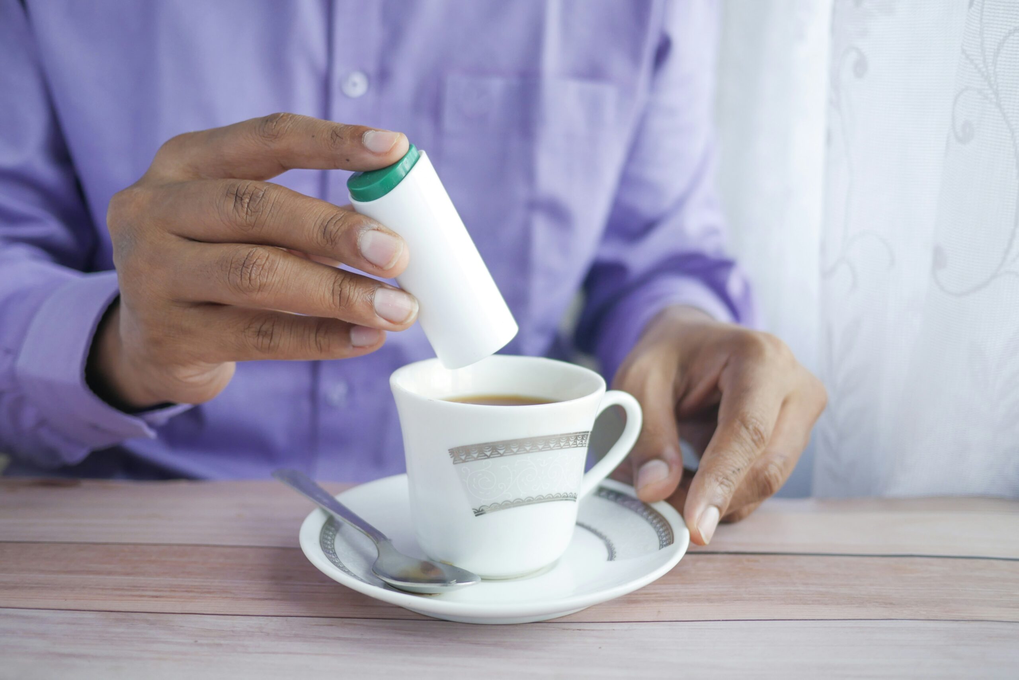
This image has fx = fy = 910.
### Please determine how far apart the white coffee cup at (503, 459) and the metal teaspoon at (386, 552) are. Give it in centimeters.
6.2 cm

### So how far away from us is the white saucer in this picture, in centimeters?
33.1 cm

### Quick one: depth of the spot at pixel (847, 461), in centimeters?
51.5 cm

### Checking: how far is the metal teaspoon from my camera right now, in centimeters?
35.0 cm

